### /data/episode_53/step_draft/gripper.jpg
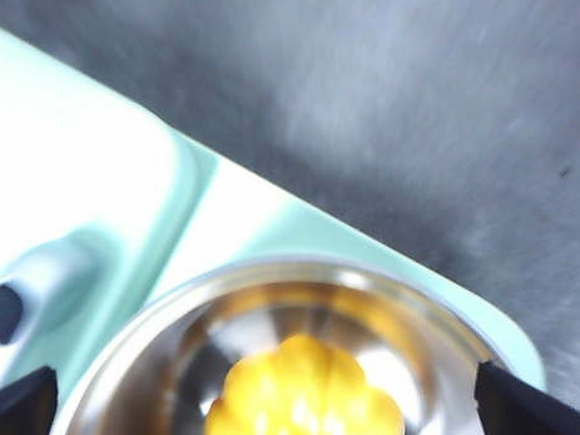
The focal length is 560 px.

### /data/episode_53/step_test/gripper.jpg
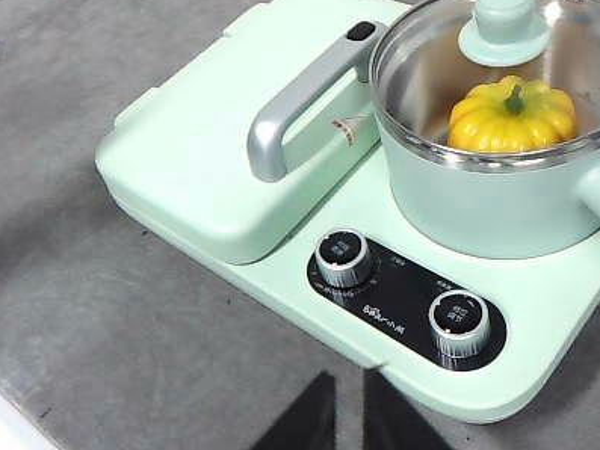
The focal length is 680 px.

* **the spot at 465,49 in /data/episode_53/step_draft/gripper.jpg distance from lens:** 12.4 in.
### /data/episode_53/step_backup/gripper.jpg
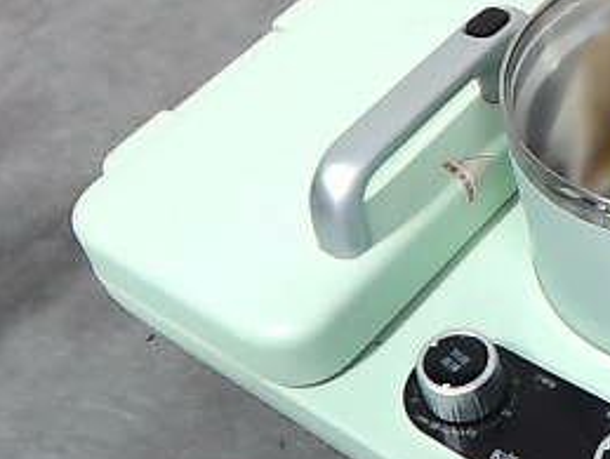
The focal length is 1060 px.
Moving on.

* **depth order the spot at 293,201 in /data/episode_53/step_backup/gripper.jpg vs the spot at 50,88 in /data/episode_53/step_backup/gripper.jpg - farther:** The spot at 50,88 in /data/episode_53/step_backup/gripper.jpg.
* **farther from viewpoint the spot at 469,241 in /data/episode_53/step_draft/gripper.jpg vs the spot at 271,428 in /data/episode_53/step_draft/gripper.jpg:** The spot at 469,241 in /data/episode_53/step_draft/gripper.jpg.
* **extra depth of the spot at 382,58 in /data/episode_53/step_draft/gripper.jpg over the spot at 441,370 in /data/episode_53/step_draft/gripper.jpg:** 5.3 in.
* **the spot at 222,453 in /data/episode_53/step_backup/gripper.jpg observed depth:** 19.9 in.
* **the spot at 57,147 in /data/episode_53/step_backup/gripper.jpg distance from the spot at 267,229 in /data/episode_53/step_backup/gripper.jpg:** 11.2 in.
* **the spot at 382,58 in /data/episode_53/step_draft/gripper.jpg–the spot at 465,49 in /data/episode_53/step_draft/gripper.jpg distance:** 1.7 in.
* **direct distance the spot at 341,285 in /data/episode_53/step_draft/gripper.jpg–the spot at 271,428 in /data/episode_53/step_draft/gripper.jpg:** 2.7 in.
